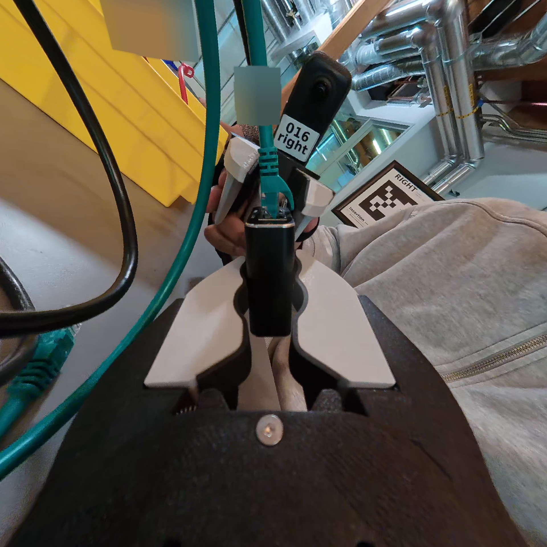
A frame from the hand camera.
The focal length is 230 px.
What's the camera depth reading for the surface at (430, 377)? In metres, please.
0.06 meters
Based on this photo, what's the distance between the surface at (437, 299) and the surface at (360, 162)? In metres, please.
4.95 meters
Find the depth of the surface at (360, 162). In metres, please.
4.45 meters
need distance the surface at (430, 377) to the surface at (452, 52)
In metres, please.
2.95 meters
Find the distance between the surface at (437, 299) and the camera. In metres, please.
0.27 meters
